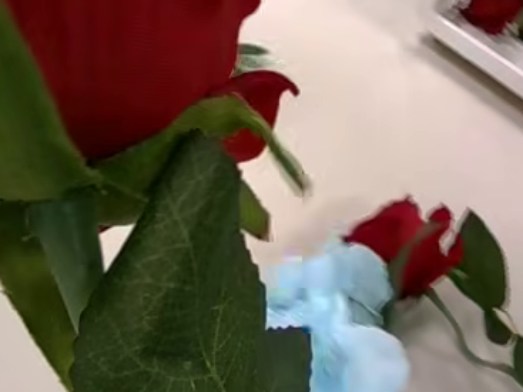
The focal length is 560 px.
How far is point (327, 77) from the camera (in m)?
0.590
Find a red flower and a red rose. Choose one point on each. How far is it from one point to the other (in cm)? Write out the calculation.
Red flower: at (389, 230), depth ≈ 38.5 cm
Red rose: at (493, 4), depth ≈ 73.4 cm
Gap in the image plane ≈ 36.6 cm
Depth gap = 73.4 - 38.5 = 34.9 cm
Distance = sqrt(gap in the image plane^2 + depth gap^2) = sqrt(36.6^2 + 34.9^2) = 50.6 cm
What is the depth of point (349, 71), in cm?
61.2
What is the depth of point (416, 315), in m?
0.420
